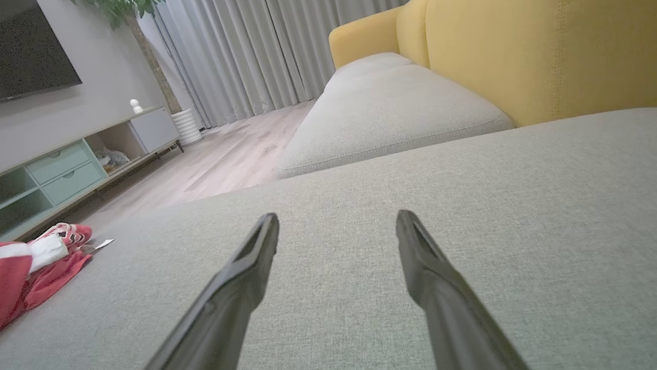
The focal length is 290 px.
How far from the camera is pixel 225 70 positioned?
3.813m

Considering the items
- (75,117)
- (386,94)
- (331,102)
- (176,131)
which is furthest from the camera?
(176,131)

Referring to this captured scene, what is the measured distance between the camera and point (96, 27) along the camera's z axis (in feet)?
9.195

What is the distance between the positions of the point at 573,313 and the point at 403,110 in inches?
24.30

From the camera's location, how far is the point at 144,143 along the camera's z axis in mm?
2621

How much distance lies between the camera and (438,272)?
0.076m

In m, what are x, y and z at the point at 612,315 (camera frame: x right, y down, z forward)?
(0.169, 0.078, 0.160)

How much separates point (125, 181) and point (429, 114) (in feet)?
9.755

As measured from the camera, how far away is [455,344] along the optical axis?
0.060 metres

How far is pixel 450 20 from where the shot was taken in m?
1.030

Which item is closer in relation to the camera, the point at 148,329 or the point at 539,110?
the point at 148,329

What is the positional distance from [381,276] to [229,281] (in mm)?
177

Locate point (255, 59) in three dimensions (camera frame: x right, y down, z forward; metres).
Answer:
(-0.915, -1.575, 3.722)

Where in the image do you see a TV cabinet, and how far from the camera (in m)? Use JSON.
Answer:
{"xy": [45, 169], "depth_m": 1.820}

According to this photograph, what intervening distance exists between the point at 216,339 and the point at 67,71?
3246mm

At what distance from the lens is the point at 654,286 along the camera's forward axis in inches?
6.50

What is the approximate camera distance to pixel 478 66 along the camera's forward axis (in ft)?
2.670

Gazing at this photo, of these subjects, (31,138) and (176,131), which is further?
(176,131)

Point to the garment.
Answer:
(3, 275)
